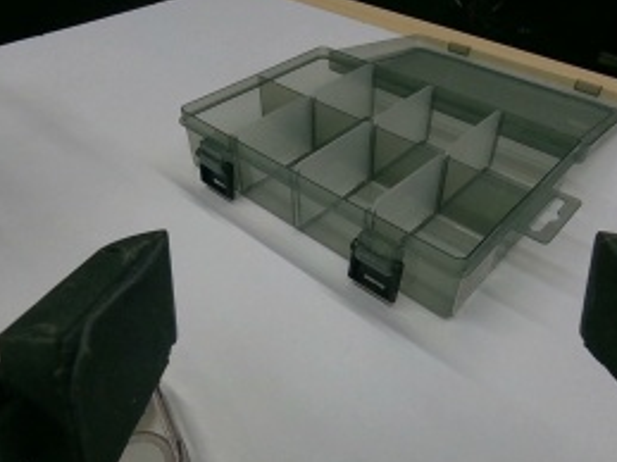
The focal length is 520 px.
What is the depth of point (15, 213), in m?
0.296
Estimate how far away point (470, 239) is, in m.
0.281
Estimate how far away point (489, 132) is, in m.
0.305
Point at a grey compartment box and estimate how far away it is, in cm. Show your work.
Position in the image: (401, 144)
Endpoints: (186, 104), (570, 216)
Apparent size = √((570 - 186)² + (216 - 104)²) = 400 px
Physical size ≈ 22.4 cm
Distance = focal length × physical size / apparent size = 520 × 22.4 / 400 = 29.1 cm
